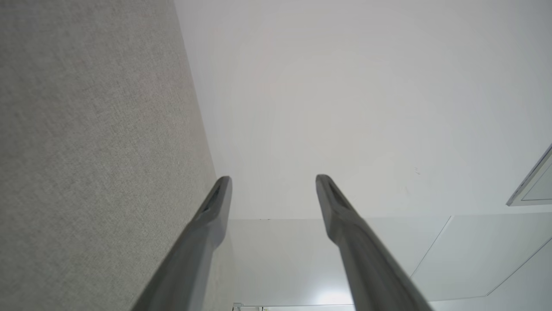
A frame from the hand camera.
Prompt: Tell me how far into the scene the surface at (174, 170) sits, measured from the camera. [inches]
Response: 9.8 inches

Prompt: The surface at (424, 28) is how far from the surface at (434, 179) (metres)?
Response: 0.327 metres

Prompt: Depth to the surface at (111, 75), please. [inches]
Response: 6.5 inches

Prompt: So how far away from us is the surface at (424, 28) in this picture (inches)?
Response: 13.0 inches

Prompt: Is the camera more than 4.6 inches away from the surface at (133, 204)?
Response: Yes

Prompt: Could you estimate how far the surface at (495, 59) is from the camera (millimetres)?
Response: 355 millimetres

